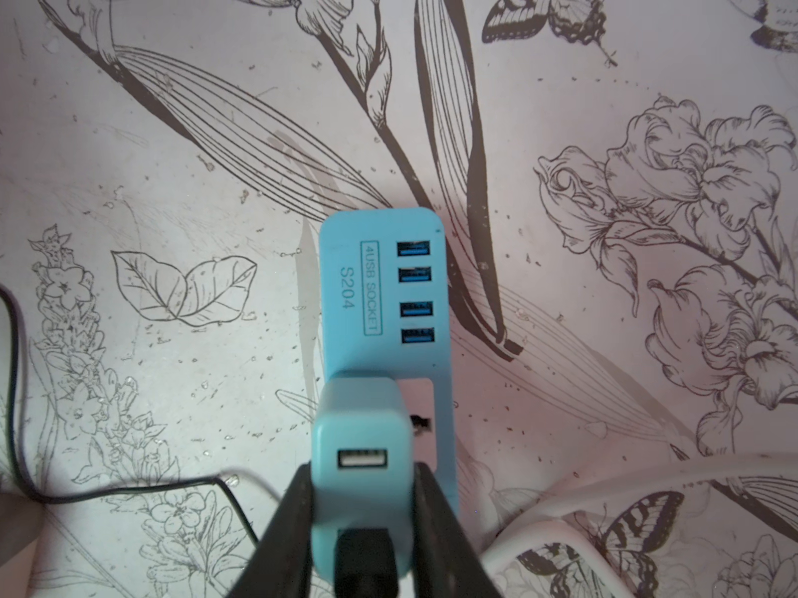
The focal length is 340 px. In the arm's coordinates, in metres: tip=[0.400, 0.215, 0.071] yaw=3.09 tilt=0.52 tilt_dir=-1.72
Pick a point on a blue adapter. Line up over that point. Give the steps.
Blue adapter: at (361, 430)
Going straight down, the gripper lands at: (364, 484)
Offset right in the picture ≈ -0.001 m
Offset up in the picture ≈ 0.018 m
Picture right, in the arm's axes = (cos(yaw), sin(yaw)) = (cos(3.09), sin(3.09)) = (-0.999, 0.052)
Picture up, in the arm's axes = (-sin(yaw), cos(yaw)) = (-0.052, -0.999)
Move = offset right · picture right + offset up · picture up = -0.001 · (-0.999, 0.052) + 0.018 · (-0.052, -0.999) = (0.000, -0.018) m
New position = tip + move = (0.400, 0.215) + (0.000, -0.018) = (0.400, 0.197) m
Distance to move = √(0.000² + (-0.018)²) = 0.018 m
Already lined up (within 0.02 m)? 0.018 < 0.02, so yes
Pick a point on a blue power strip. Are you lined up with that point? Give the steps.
Blue power strip: at (384, 301)
Going straight down, the gripper lands at: (364, 484)
Offset right in the picture ≈ 0.009 m
Offset up in the picture ≈ 0.050 m
Picture right, in the arm's axes = (cos(yaw), sin(yaw)) = (cos(3.09), sin(3.09)) = (-0.999, 0.052)
Picture up, in the arm's axes = (-sin(yaw), cos(yaw)) = (-0.052, -0.999)
Move = offset right · picture right + offset up · picture up = 0.009 · (-0.999, 0.052) + 0.050 · (-0.052, -0.999) = (-0.012, -0.049) m
New position = tip + move = (0.400, 0.215) + (-0.012, -0.049) = (0.388, 0.166) m
Distance to move = √((-0.012)² + (-0.049)²) = 0.050 m
Lined up (within 0.02 m)? 0.050 ≥ 0.02, so no
